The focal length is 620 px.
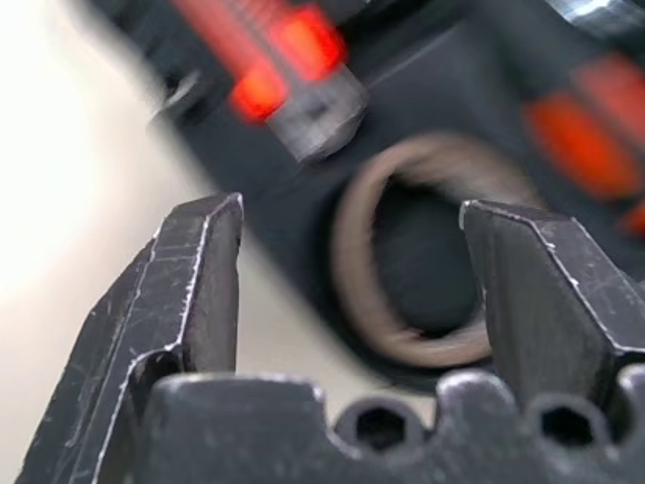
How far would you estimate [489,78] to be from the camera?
0.164m

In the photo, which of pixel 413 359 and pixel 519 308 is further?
pixel 413 359

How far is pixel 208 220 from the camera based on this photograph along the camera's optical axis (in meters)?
0.084

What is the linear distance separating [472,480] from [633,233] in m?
0.119

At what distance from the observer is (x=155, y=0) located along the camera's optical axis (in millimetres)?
176

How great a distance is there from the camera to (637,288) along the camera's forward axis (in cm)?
7.1

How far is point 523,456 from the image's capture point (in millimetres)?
54

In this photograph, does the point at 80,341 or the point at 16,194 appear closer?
the point at 80,341

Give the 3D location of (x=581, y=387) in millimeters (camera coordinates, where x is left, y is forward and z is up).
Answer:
(-29, 70, -16)

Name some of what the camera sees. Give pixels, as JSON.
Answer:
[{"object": "greyish ring", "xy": [422, 272]}]

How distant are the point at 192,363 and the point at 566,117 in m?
0.128

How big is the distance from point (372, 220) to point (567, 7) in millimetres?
81

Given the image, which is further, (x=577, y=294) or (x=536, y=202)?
(x=536, y=202)

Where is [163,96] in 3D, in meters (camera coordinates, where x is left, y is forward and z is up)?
(0.043, 0.169, 0.040)

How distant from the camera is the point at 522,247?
0.277 feet

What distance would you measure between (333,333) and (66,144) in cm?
10.8

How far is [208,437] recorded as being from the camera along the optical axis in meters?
0.056

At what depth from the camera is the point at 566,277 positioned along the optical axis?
2.87 inches
